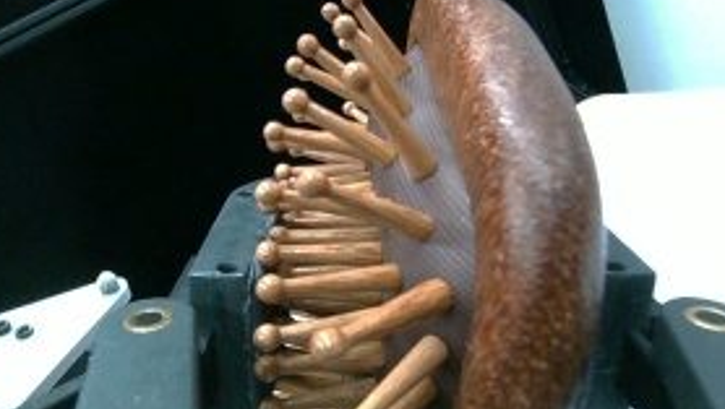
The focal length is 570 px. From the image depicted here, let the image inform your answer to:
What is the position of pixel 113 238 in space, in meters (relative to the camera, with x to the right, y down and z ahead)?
(-0.536, 0.073, 1.206)

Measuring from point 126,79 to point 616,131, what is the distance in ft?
3.248

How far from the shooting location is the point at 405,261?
0.085 m

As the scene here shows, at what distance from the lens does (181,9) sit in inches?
46.84

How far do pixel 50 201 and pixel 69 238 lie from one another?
0.278 ft

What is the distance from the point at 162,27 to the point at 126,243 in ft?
1.549

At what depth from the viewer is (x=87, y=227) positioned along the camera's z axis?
117.9cm

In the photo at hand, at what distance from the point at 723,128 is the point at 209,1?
106.4cm

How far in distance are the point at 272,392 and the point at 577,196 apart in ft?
0.171

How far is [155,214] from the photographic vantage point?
4.063 ft

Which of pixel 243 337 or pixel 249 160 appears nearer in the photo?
pixel 243 337

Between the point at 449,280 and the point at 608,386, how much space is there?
1.18 inches

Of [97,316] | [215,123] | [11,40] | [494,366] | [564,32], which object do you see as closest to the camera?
[494,366]

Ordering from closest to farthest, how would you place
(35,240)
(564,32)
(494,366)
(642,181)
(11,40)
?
(494,366), (642,181), (11,40), (35,240), (564,32)

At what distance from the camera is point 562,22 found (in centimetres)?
147.2

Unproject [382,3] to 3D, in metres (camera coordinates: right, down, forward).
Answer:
(0.050, -0.515, 1.437)

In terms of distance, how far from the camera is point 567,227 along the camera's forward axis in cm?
6.2

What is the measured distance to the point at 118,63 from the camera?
1.148 meters

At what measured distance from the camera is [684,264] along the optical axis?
0.341 metres

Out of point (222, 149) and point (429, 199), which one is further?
point (222, 149)

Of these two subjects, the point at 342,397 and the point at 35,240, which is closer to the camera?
the point at 342,397

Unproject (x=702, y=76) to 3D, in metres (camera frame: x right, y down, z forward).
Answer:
(0.923, -0.348, 1.542)

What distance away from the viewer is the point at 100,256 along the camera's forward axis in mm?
1200
